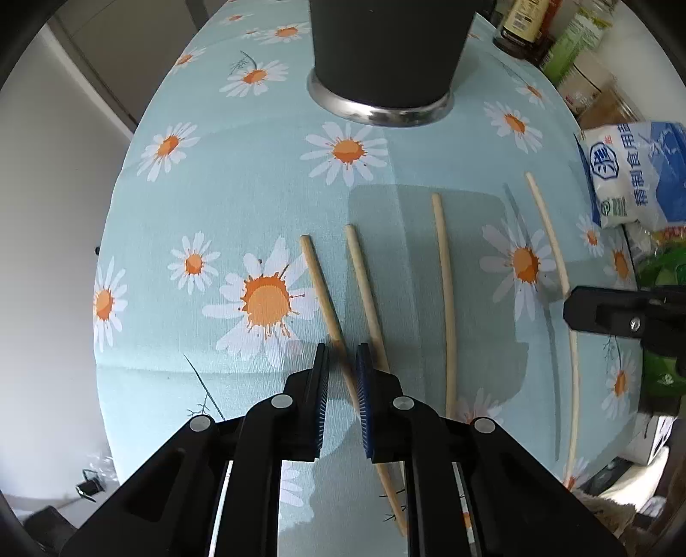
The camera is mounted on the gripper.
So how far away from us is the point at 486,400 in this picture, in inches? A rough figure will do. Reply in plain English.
It's 5 inches away.
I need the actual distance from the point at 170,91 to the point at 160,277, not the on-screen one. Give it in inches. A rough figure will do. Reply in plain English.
~9 inches
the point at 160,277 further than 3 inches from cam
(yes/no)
Yes
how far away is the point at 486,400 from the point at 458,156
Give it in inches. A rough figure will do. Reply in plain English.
roughly 6 inches
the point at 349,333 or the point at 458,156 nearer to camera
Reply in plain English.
I'd say the point at 349,333.
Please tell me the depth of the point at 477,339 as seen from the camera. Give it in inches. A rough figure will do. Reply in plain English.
The depth is 5 inches.
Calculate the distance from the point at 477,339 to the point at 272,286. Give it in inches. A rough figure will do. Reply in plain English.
Estimated: 4 inches.
